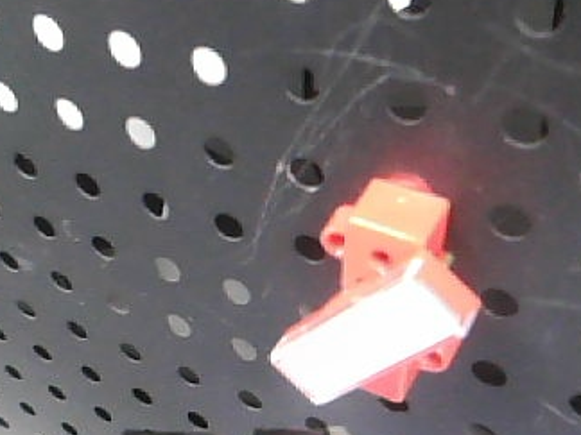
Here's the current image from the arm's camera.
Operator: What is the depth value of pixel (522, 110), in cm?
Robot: approximately 13.1 centimeters
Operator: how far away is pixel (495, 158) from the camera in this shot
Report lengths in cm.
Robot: approximately 13.8 centimeters
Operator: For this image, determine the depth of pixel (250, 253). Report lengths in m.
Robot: approximately 0.174 meters
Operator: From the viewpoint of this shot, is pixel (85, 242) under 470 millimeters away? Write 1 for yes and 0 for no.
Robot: 1
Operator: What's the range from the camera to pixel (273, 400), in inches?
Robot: approximately 7.7 inches
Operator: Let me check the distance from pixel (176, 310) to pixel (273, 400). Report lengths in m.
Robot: approximately 0.029 meters
